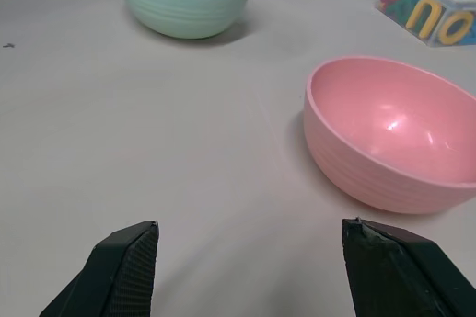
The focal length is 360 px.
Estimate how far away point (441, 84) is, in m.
0.258
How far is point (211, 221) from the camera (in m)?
0.208
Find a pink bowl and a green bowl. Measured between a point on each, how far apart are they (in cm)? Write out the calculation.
Pink bowl: pixel (406, 141), depth ≈ 27.1 cm
Green bowl: pixel (179, 4), depth ≈ 29.8 cm
Difference across the image ≈ 20.9 cm
Depth difference = 29.8 − 27.1 = 2.7 cm
Distance = √(difference across the image² + depth difference²) = √(20.9² + 2.7²) = 21.1 cm
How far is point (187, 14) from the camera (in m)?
0.306
